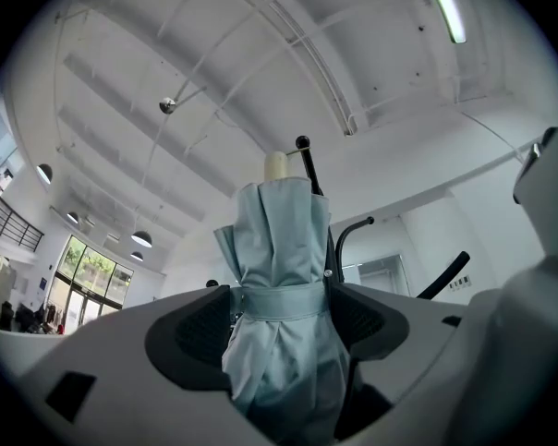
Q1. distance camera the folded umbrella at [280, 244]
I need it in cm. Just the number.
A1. 7.5

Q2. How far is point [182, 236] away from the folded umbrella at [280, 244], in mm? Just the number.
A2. 5610

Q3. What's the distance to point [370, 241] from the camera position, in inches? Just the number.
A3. 103.0

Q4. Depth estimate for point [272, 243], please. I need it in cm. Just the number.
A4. 7.7

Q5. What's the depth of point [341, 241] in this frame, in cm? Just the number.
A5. 26.8

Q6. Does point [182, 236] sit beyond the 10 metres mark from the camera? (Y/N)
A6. N

